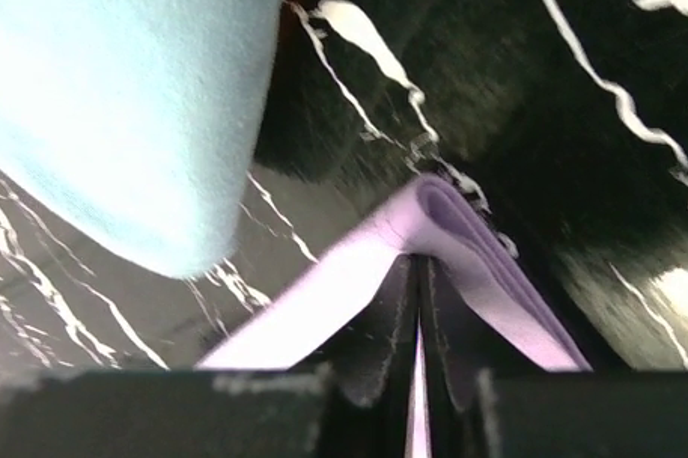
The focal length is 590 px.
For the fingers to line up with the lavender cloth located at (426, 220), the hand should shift 0.002 meters to the right.
